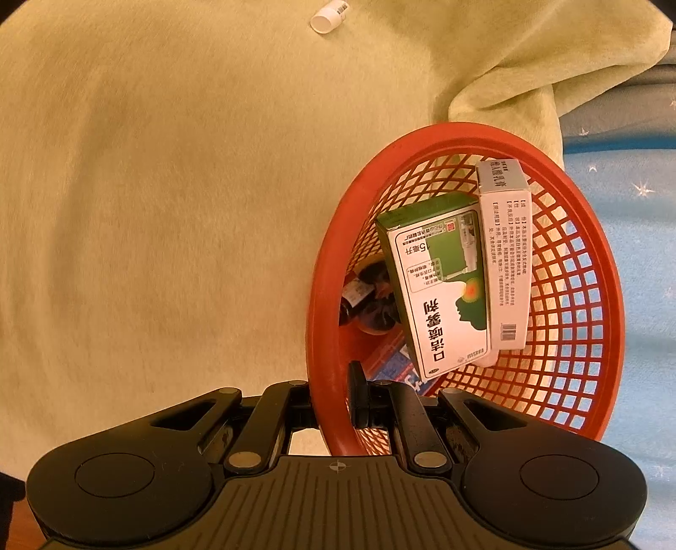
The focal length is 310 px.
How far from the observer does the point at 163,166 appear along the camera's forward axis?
18.4cm

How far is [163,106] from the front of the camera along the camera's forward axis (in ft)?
0.578

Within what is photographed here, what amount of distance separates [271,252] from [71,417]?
204mm

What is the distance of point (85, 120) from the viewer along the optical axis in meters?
0.143

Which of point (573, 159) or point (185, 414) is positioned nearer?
point (185, 414)

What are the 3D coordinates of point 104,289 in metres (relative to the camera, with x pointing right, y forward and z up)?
(-0.145, 0.168, 0.006)

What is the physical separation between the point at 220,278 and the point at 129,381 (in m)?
0.102

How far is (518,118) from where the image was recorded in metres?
0.312

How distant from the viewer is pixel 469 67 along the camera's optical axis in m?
0.336

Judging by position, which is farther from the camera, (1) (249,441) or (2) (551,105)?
(2) (551,105)

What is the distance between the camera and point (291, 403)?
0.302 ft

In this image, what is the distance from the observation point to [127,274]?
178 mm

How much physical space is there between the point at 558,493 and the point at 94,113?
0.287 m

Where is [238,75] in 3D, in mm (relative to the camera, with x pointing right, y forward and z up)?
(-73, 208, 189)

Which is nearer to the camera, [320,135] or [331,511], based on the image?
[331,511]

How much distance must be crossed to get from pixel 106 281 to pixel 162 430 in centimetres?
15.7

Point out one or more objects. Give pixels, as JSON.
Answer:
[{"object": "green-and-white box", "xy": [439, 296]}, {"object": "grey-white box", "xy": [507, 253]}, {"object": "white bottle", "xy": [330, 16]}, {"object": "dark brown bottle", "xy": [367, 305]}]

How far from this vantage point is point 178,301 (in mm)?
201
